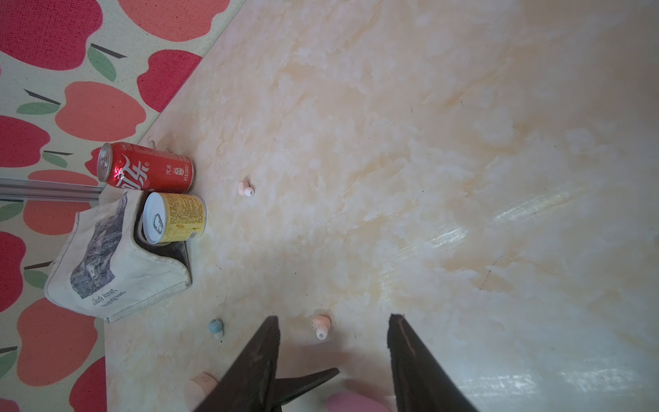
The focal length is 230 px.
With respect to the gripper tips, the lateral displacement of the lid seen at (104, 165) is 33 centimetres to the left.
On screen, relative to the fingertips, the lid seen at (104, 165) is higher.
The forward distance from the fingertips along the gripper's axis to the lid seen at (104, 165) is 25 centimetres.
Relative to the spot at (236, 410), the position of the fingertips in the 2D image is higher.
